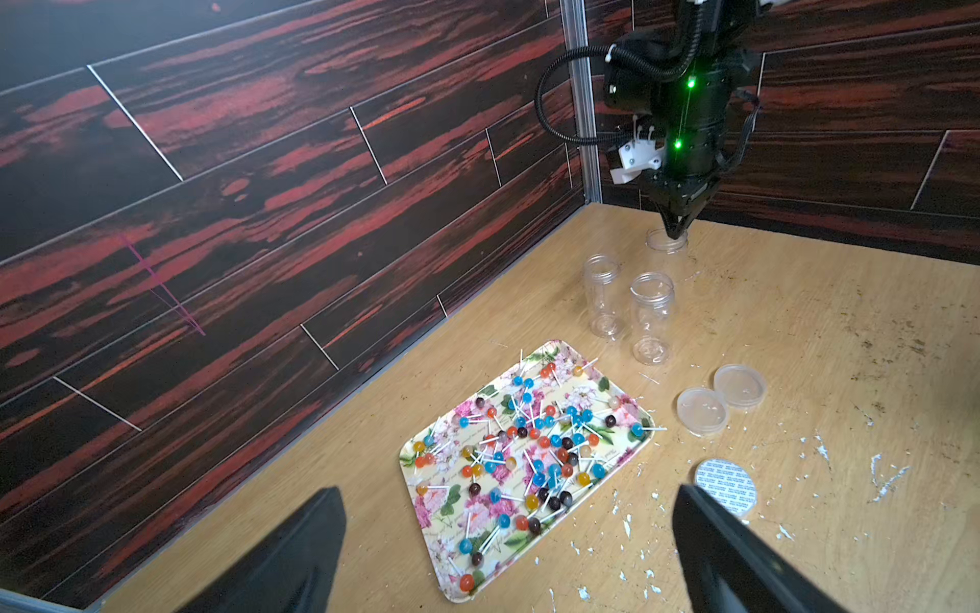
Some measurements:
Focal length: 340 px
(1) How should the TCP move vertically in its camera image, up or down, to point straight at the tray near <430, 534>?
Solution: down
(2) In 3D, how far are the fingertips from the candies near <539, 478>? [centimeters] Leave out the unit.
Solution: 35.0
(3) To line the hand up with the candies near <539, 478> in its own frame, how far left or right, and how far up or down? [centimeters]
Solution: right 4.5, down 26.8
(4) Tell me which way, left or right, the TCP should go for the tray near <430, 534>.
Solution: left
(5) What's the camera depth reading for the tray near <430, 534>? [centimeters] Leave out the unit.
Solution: 40.3
